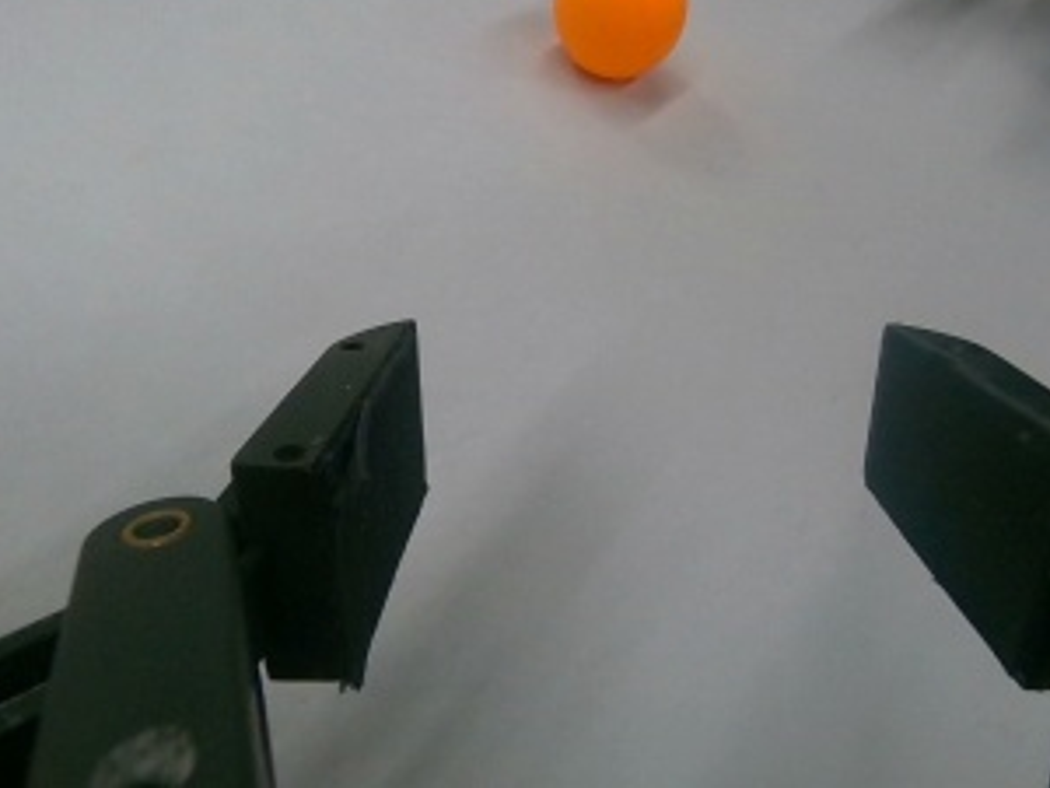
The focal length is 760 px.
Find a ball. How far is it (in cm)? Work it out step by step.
Location: (621, 12)
Edges: (554, 15), (687, 15)
Span in the image = 687 - 554 = 133 px
True span ~ 3.9 cm
Distance from the camera = focal length * true span / span in the image = 760 * 3.9 / 133 = 22.3 cm
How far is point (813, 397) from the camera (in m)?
0.184
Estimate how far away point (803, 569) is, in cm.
15.7
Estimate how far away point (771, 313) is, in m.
0.197
